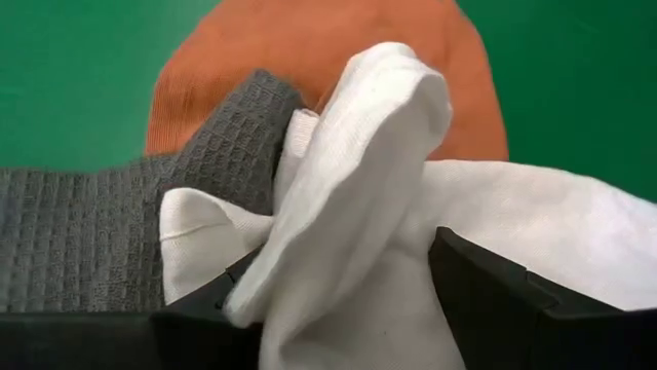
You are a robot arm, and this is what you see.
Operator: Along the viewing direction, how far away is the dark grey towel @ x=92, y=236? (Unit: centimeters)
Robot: 10.6cm
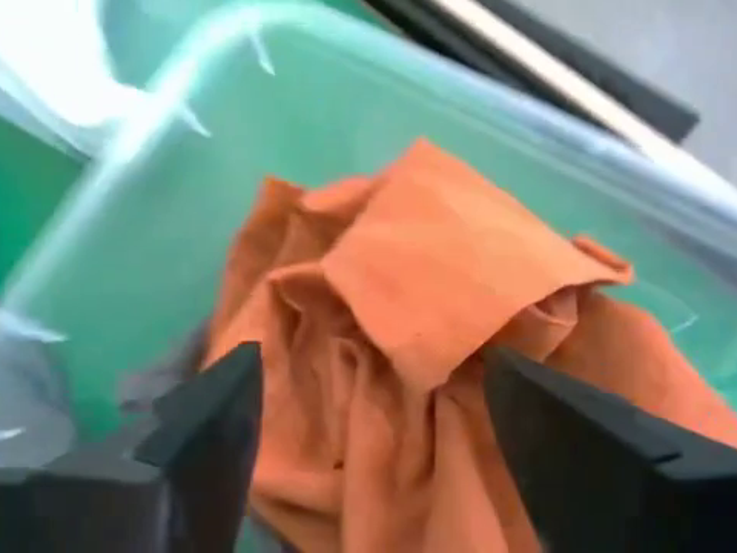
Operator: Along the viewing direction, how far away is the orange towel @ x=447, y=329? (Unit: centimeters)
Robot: 13.1cm
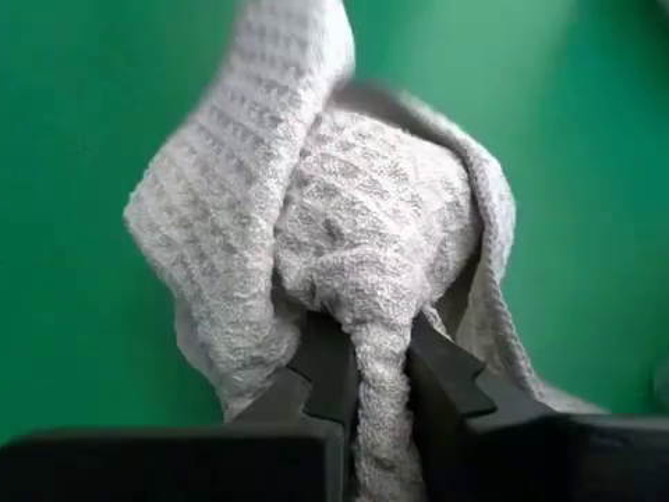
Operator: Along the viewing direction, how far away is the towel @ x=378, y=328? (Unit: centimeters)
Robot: 8.5cm
